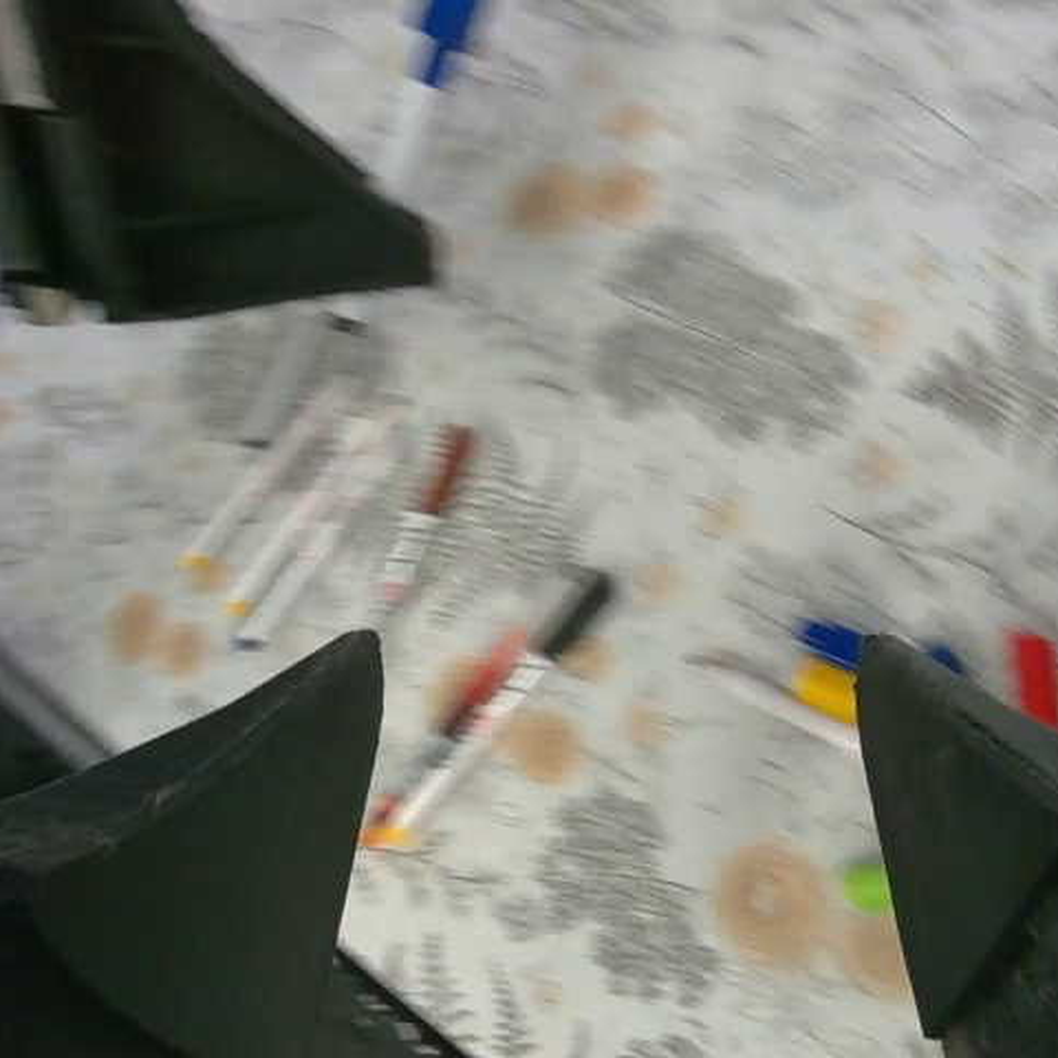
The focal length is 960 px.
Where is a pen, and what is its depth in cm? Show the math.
Position in the image: (578, 596)
Endpoints: (376, 848), (598, 571)
Size in pixels = sqrt((598 - 376)**2 + (848 - 571)**2) = 355 px
True size ~ 14.9 cm
Depth = focal length * true size / size in pixels = 960 * 14.9 / 355 = 40.3 cm
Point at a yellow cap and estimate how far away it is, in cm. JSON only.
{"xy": [825, 684], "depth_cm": 33.0}
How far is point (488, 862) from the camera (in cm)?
37.9
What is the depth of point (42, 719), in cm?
49.8
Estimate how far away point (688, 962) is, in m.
0.34
